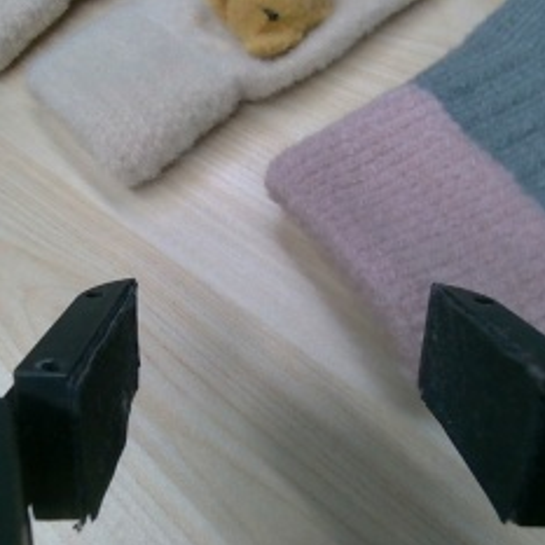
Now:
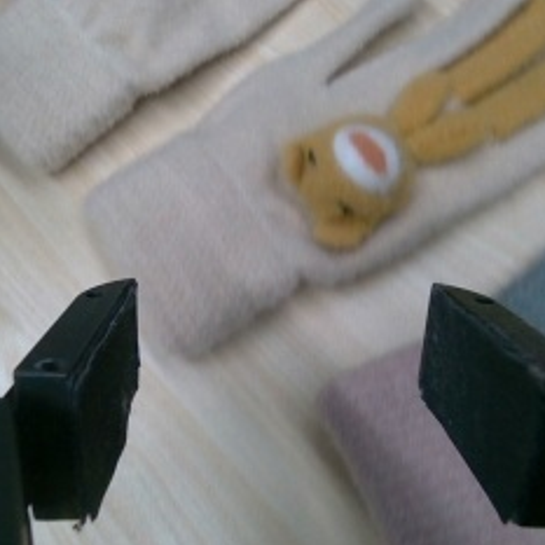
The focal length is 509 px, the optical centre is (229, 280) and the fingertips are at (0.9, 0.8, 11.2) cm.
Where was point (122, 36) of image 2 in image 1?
out of view
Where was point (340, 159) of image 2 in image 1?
out of view
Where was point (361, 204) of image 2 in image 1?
[284, 5]
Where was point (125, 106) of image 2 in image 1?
[59, 1]
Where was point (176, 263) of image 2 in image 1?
[113, 92]
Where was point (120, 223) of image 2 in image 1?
[57, 77]
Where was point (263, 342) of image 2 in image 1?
[211, 165]
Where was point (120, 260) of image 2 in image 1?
[59, 103]
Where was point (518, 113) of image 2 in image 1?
out of view
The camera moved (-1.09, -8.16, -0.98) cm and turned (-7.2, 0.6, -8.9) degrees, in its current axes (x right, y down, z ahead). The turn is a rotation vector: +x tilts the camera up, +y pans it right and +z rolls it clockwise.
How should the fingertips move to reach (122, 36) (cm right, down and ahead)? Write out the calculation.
In image 1: out of view, so can't triangulate
Depth by eye ~ 20.7 cm
Right of the camera = (x - centre x) * depth / focal length = (122 - 229) * 20.7 / 509 = -4.4 cm
Down from the camera = (y - centre y) * depth / focal length = (36 - 280) * 20.7 / 509 = -9.9 cm
From the fingertips = (right, down, depth) - fingertips = (-4.4, -9.9, 20.7) - (0.9, 0.8, 11.2) = (-5.3, -10.7, 9.5) cm
Would closing now pinch that exact spot? no
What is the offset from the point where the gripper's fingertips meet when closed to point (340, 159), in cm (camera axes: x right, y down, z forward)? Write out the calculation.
In image 1: out of view, so can't triangulate
Depth by eye ~ 16.0 cm
Right of the camera = (x - centre x) * depth / focal length = (340 - 229) * 16.0 / 509 = 3.5 cm
Down from the camera = (y - centre y) * depth / focal length = (159 - 280) * 16.0 / 509 = -3.8 cm
From the fingertips = (right, down, depth) - fingertips = (3.5, -3.8, 16.0) - (0.9, 0.8, 11.2) = (2.6, -4.6, 4.8) cm
Would closing now pinch that exact spot? no
